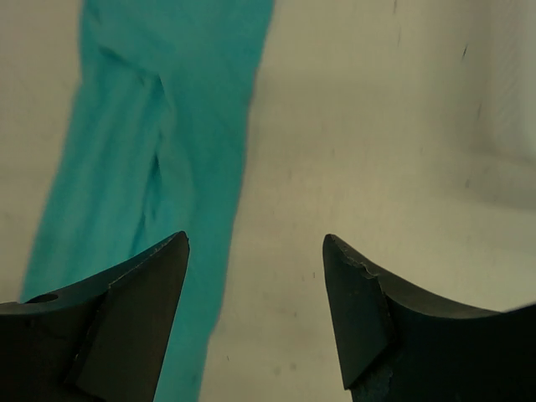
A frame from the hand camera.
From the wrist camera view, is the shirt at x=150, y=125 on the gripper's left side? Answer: Yes.
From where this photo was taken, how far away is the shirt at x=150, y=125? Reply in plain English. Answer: About 0.316m from the camera.
